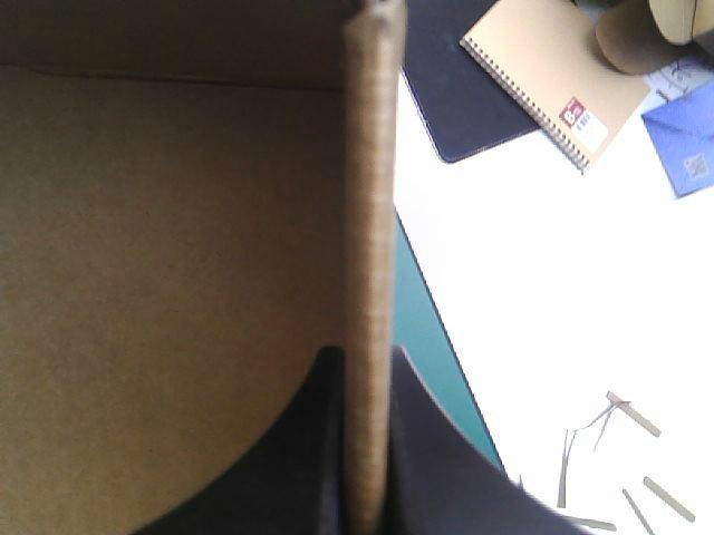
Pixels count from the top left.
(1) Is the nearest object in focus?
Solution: No, it's blurry.
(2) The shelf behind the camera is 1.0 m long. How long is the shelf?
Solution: 1.0 m
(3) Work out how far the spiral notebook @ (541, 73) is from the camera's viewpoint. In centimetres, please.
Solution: 44.4 centimeters
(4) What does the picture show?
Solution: A blurry brown object close to the camera blocks much of the view of a white surface with a spiral notebook and other small items on it.
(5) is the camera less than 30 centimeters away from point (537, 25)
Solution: no
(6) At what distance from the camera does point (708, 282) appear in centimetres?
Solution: 45.0 centimeters
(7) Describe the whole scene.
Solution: A large brown object with a lighter vertical edge fills the left and middle of the view, with dark shapes near the bottom. To the right is a bright white surface with a tan spiral notebook, a dark flat item and a blue item near the top. Several thin strips lie scattered at the lower right.
